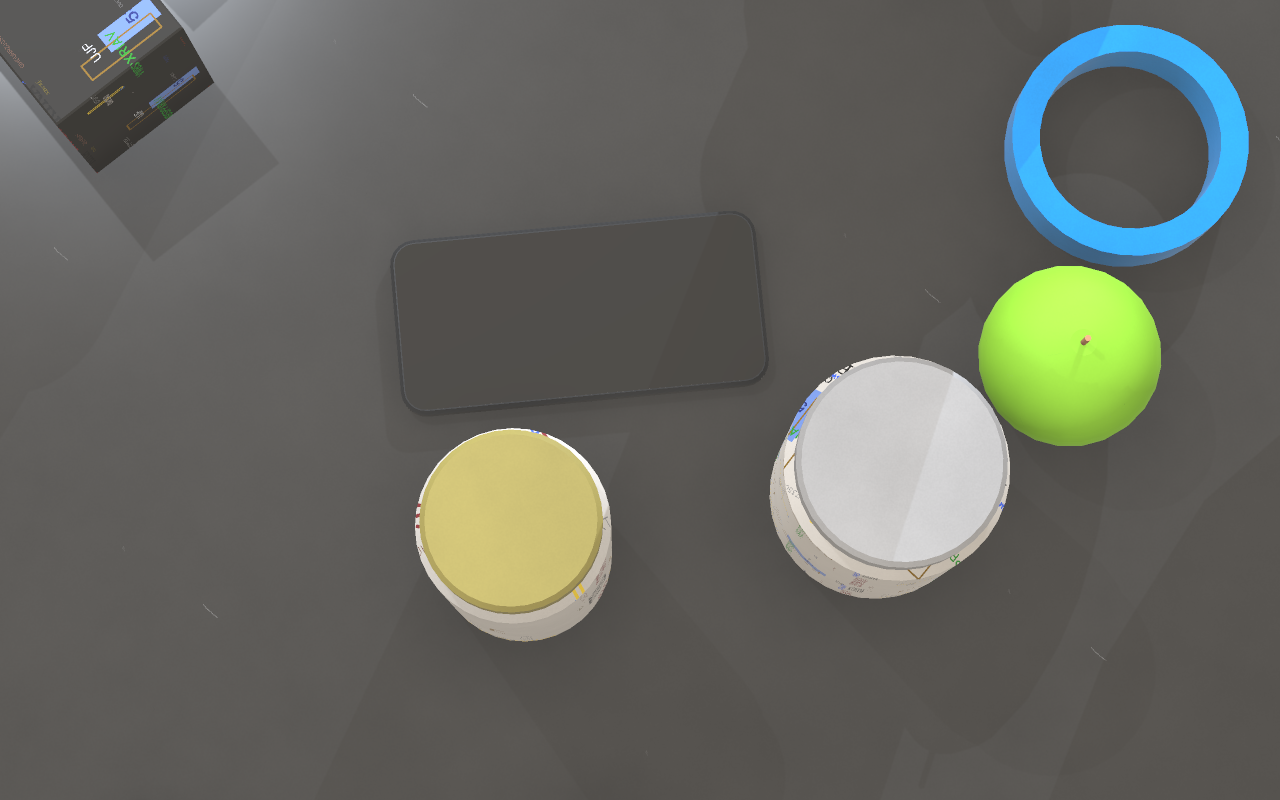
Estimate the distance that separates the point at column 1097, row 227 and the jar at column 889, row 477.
about 18.1cm

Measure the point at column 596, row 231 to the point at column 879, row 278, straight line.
about 12.1cm

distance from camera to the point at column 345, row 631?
about 111.3cm

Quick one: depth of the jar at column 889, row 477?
about 100.0cm

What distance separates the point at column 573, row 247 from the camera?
about 112.8cm

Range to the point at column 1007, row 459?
about 100.3cm

